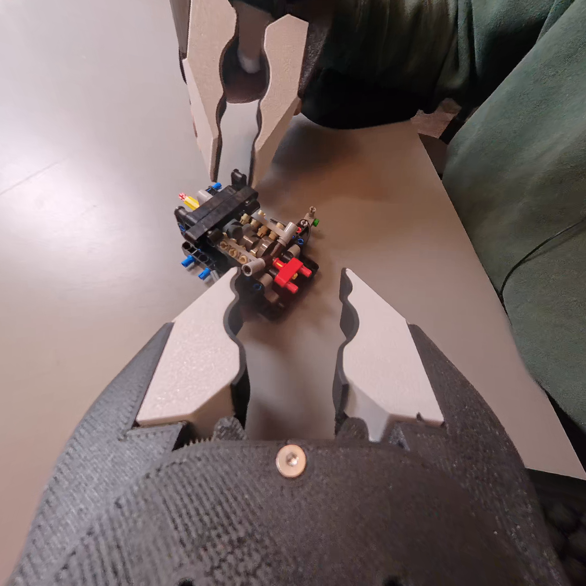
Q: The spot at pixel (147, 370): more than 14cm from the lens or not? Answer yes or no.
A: No
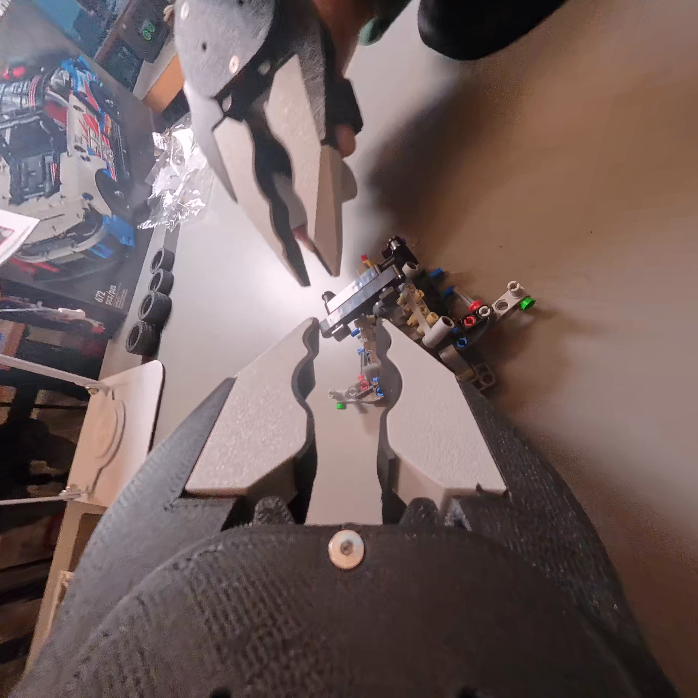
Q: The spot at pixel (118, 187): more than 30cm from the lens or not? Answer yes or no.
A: Yes
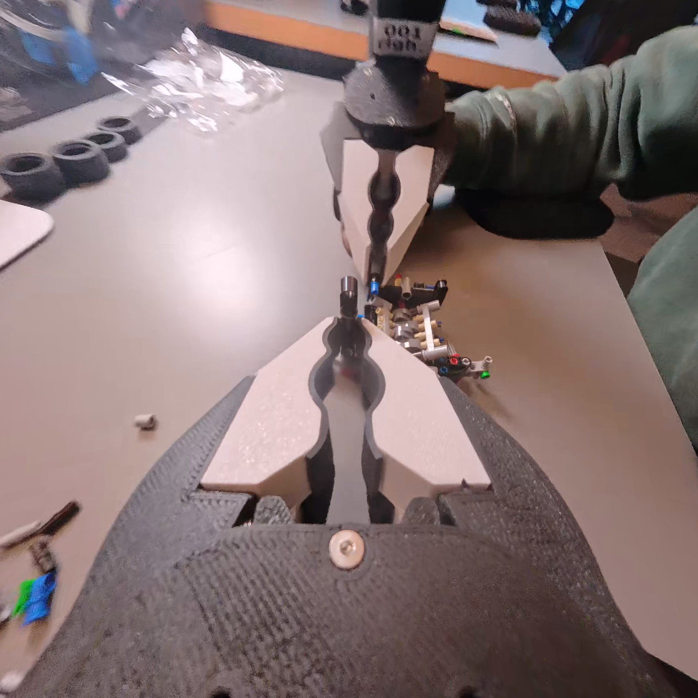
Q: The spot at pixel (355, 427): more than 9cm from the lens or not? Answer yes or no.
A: Yes
